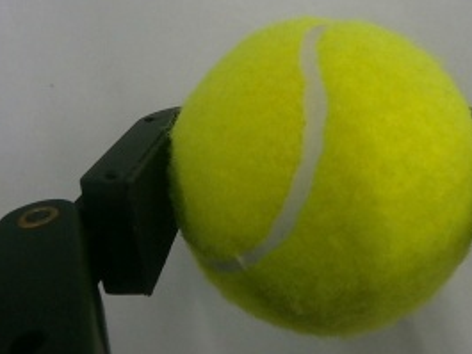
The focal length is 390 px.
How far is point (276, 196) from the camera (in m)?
0.065
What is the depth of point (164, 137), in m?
0.086
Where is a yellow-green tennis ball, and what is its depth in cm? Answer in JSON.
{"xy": [328, 169], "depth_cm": 6.4}
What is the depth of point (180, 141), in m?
0.080
